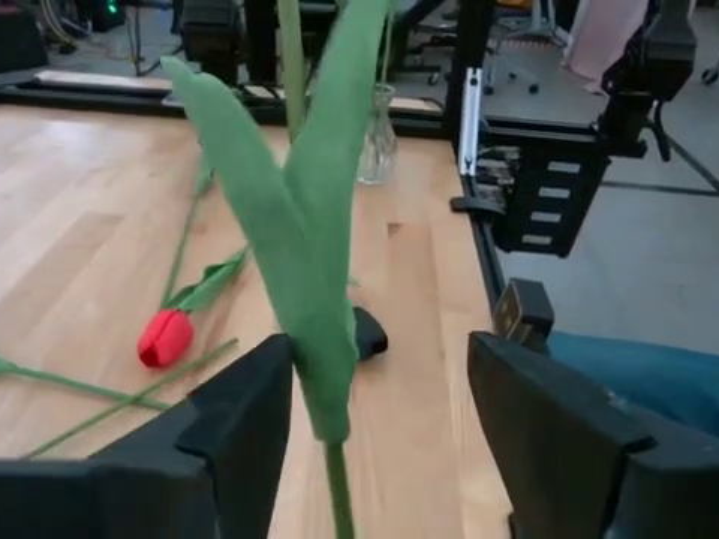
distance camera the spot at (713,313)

The distance between the lens and the spot at (713,313) is 6.3 ft.

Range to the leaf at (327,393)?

From the look of it, the leaf at (327,393) is 0.4 ft from the camera.

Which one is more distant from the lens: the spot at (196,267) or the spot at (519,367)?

In terms of distance to the camera, between the spot at (196,267) and the spot at (519,367) the larger belongs to the spot at (196,267).

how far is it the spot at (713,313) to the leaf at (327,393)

A string stretched from the spot at (713,313) to the leaf at (327,393) would measure 7.4 ft.

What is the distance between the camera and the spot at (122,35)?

The spot at (122,35) lies at roughly 13.7 ft from the camera.

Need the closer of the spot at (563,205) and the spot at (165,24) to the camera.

Measured from the camera, the closer of the spot at (563,205) and the spot at (165,24) is the spot at (563,205).

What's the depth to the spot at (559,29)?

From the look of it, the spot at (559,29) is 15.5 ft from the camera.

